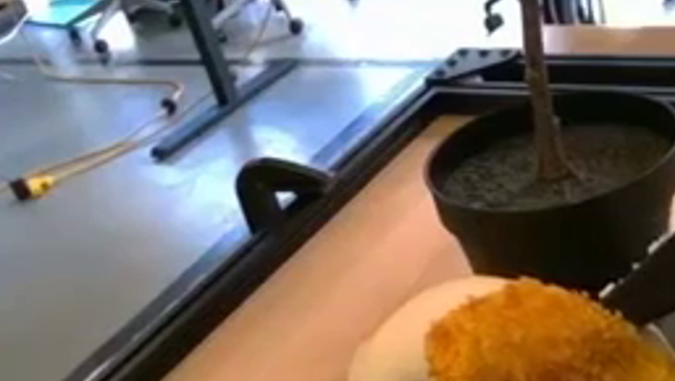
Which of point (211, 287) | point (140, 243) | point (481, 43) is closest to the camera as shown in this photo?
point (211, 287)

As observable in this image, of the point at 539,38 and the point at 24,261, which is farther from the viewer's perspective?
the point at 24,261

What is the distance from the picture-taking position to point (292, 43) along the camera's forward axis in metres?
3.78

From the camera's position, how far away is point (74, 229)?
2779mm

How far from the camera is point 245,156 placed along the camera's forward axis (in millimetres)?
2940

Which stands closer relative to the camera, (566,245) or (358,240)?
(566,245)

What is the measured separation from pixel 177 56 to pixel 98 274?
183.5cm

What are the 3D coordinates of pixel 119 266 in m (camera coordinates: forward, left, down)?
(2.486, 0.631, 0.225)

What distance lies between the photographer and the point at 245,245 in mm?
569

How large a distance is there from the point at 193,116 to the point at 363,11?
0.99 metres

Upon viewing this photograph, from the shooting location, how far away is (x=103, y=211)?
2.85 metres

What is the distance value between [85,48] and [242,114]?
1714 millimetres

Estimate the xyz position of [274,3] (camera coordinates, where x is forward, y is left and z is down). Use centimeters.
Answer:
(406.4, 28.7, -85.1)

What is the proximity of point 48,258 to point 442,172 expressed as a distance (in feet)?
7.93

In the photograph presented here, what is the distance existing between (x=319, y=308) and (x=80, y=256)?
2.23m

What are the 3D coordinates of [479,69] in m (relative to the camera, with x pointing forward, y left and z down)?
(0.713, -0.118, -0.098)

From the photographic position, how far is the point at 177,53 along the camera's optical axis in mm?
4092

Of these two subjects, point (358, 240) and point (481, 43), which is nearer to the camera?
point (358, 240)

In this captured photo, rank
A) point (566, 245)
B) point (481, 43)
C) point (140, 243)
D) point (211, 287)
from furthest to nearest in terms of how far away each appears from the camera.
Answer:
point (481, 43) > point (140, 243) > point (211, 287) > point (566, 245)

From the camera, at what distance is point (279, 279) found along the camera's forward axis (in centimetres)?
55.2

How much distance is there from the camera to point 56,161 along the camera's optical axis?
3.33 meters

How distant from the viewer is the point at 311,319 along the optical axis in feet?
1.66

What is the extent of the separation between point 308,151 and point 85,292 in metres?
0.86
